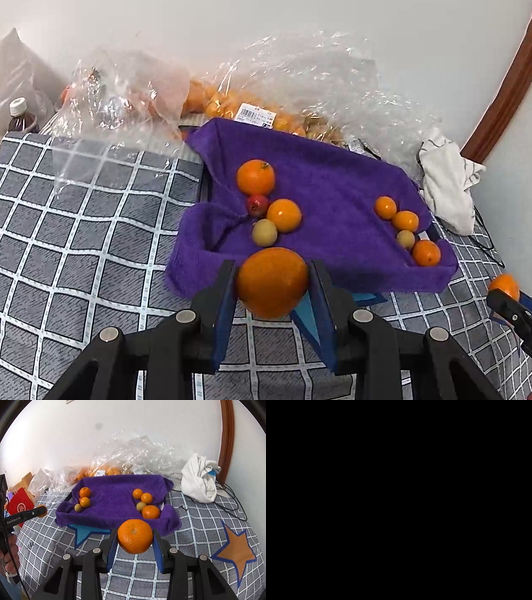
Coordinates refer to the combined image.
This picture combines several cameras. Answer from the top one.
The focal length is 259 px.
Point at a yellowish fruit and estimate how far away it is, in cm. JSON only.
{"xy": [264, 232], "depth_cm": 23.8}
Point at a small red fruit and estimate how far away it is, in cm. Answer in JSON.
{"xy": [257, 204], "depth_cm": 26.1}
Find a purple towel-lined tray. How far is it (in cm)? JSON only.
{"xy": [332, 179], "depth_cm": 37.2}
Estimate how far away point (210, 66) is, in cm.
39.4
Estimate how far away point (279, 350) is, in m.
0.184
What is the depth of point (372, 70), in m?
0.442
